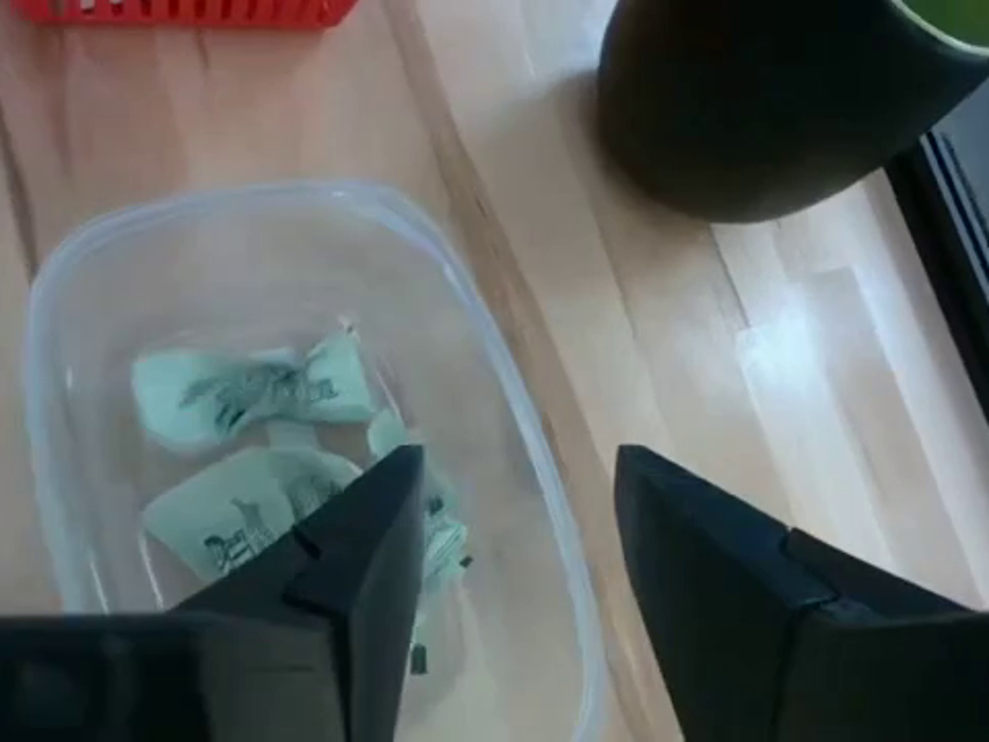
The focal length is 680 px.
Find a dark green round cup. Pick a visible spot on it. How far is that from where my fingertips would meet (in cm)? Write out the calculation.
Where the fingertips would meet: pixel (537, 483), depth ≈ 10.9 cm
Dark green round cup: pixel (786, 93), depth ≈ 18.3 cm
Forward = object depth - fingertip depth = 18.3 - 10.9 = 7.4 cm
Right of the fingertips ≈ 7.5 cm
Down from the fingertips ≈ -9.4 cm
Distance = √(forward² + right² + down²) = √(7.4² + 7.5² + (-9.4)²) = 14.1 cm
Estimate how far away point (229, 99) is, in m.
0.197
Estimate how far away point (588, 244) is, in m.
0.239
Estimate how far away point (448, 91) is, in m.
0.230
